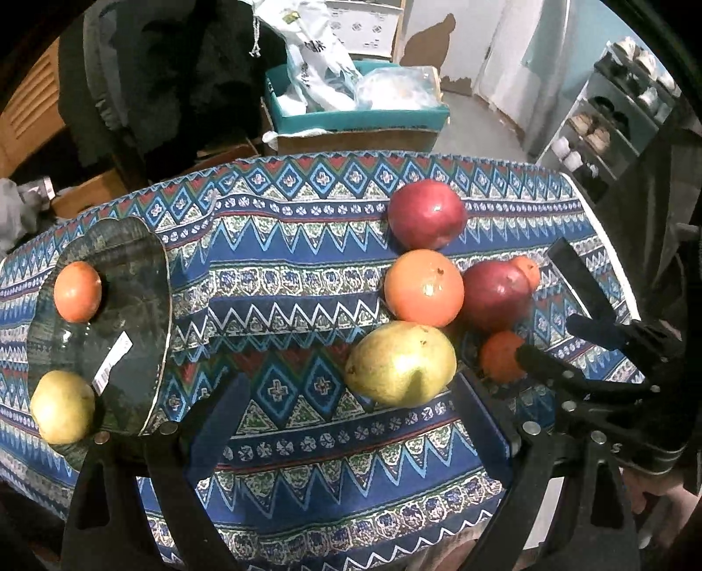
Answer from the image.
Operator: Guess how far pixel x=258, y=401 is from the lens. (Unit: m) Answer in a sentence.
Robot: I'd estimate 0.167 m.
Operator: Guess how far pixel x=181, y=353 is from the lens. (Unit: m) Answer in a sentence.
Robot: I'd estimate 0.190 m.
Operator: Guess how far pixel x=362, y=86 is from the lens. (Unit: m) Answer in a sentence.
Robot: I'd estimate 0.408 m.
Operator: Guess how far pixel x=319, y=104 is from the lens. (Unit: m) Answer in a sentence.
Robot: I'd estimate 0.420 m.
